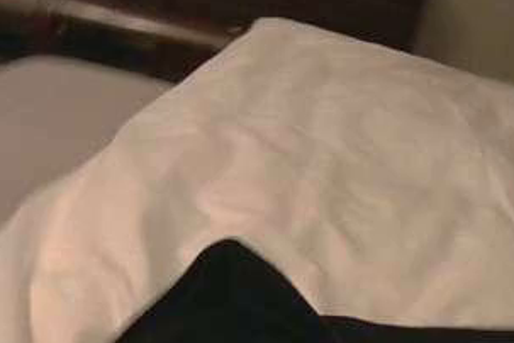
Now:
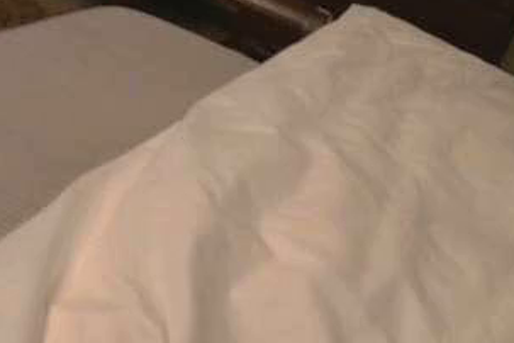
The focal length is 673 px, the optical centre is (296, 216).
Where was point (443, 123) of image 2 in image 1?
[352, 102]
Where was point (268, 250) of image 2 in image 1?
[206, 217]
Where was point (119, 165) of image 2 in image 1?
[65, 182]
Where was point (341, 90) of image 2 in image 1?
[255, 90]
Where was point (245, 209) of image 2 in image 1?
[180, 190]
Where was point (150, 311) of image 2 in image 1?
[112, 269]
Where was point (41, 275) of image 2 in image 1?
[17, 259]
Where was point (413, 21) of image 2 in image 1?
[321, 27]
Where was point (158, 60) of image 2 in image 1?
[84, 99]
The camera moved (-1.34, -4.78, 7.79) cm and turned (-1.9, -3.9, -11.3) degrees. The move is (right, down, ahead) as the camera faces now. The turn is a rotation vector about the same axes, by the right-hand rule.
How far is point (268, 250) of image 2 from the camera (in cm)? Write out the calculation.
In image 1: (206, 217)
Lens distortion: small
Without the rotation = (206, 217) rotated by (1.9, 3.9, 11.3) degrees = (256, 182)
Disparity in y = 182 - 250 = -68 px
Pixels from centre = 182 - 216 = -34 px
Depth = (focal length × move down - pixels from centre × move ahead) / disparity = (673 × (-4.78) - (-34) × 7.79) / (-68) = (-3216.94 - (-264.86)) / (-68) = -2952.08 / (-68) = 43.4 cm
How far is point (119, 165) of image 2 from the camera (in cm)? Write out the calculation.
In image 1: (65, 182)
Lens distortion: small
Without the rotation = (65, 182) rotated by (1.9, 3.9, 11.3) degrees = (127, 121)
Disparity in y = 121 - 165 = -44 px
Pixels from centre = 121 - 216 = -95 px
Depth = (focal length × move down - pixels from centre × move ahead) / disparity = (673 × (-4.78) - (-95) × 7.79) / (-44) = (-3216.94 - (-740.05)) / (-44) = -2476.89 / (-44) = 56.3 cm
